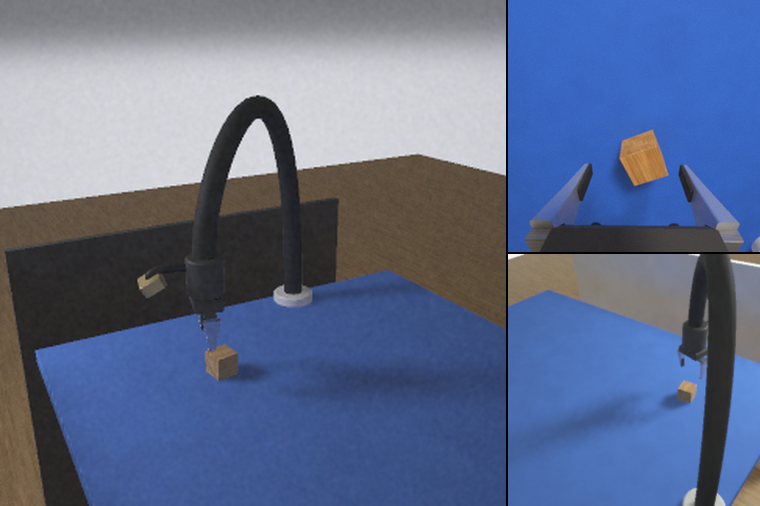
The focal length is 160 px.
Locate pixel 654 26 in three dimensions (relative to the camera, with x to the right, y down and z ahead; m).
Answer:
(0.020, -0.096, 0.162)

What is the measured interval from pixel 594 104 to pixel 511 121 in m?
0.108

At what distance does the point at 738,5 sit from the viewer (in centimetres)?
15.5

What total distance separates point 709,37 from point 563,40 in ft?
0.485

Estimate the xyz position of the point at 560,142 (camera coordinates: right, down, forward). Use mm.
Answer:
(-98, 24, 212)

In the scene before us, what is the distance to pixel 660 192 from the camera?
0.806 feet

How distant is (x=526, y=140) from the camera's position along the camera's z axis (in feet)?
0.694

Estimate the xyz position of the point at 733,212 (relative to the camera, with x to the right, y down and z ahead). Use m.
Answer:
(0.178, 0.155, 0.264)

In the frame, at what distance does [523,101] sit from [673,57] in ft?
0.584

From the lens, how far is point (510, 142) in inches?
8.37

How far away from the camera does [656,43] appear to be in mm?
168

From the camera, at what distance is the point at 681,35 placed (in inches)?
6.49

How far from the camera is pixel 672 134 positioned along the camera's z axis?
0.206m

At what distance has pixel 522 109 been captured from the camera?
196 millimetres

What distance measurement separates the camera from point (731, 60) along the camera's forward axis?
17.3 cm
